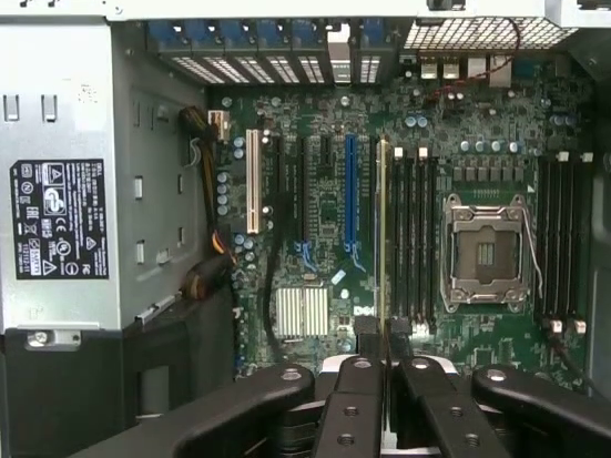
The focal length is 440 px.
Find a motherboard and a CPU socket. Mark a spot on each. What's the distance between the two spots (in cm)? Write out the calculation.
Motherboard: at (419, 186), depth ≈ 37.2 cm
CPU socket: at (481, 236), depth ≈ 37.3 cm
Offset across the image ≈ 6.8 cm
Depth offset = 37.3 - 37.2 = 0.1 cm
Straight-line distance = √(offset across the image² + depth offset²) = √(6.8² + 0.1²) = 6.8 cm
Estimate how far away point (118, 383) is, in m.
0.234
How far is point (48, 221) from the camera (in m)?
0.231
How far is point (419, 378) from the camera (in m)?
0.101
